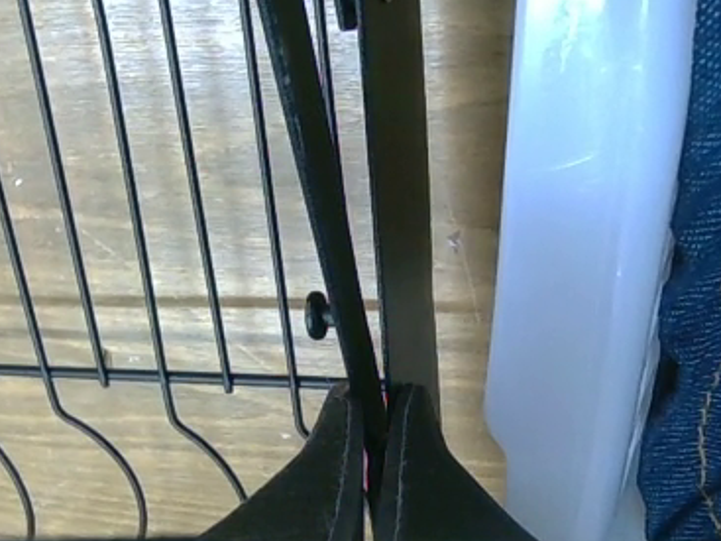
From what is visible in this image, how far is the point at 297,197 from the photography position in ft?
0.665

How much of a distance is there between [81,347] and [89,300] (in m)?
0.017

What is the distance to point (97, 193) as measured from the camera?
217 mm

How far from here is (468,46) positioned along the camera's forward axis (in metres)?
0.178

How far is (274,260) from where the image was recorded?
21.0 cm

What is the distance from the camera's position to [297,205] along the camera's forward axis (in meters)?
0.203

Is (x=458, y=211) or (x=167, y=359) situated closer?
(x=458, y=211)

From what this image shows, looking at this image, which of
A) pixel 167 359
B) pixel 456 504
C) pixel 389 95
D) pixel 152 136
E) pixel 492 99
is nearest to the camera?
pixel 456 504

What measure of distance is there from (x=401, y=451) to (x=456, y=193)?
0.321 feet

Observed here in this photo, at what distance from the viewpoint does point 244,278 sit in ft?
0.706

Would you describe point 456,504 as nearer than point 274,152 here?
Yes

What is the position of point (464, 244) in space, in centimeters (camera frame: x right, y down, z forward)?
(2.7, -0.6, 19.5)

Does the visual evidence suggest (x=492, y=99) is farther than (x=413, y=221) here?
Yes

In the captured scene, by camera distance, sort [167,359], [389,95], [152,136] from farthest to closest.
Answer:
1. [167,359]
2. [152,136]
3. [389,95]

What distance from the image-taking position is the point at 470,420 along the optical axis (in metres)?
0.212

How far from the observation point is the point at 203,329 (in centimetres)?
22.4

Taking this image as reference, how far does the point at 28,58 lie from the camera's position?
0.683 feet

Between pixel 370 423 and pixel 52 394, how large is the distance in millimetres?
158

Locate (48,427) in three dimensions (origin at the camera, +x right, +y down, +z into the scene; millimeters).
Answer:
(-100, 51, 252)

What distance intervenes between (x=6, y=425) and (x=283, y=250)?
119 mm

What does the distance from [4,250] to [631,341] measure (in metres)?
0.196

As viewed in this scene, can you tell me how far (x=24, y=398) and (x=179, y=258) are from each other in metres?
0.078

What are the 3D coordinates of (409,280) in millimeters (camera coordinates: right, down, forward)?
(9, 2, 146)
